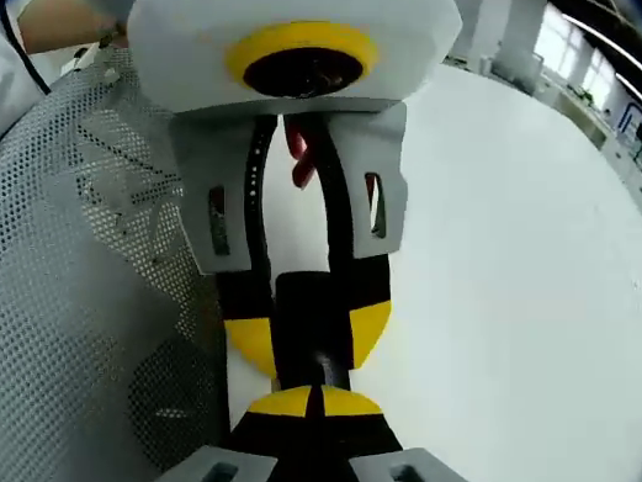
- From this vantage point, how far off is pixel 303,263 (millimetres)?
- 180 millimetres from the camera.
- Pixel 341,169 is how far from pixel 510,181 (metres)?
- Around 0.284 metres.
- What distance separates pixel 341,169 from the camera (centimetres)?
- Roughly 9.4 centimetres from the viewpoint.
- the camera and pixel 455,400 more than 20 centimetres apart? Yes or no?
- No.
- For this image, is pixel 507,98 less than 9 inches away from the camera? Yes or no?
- No.
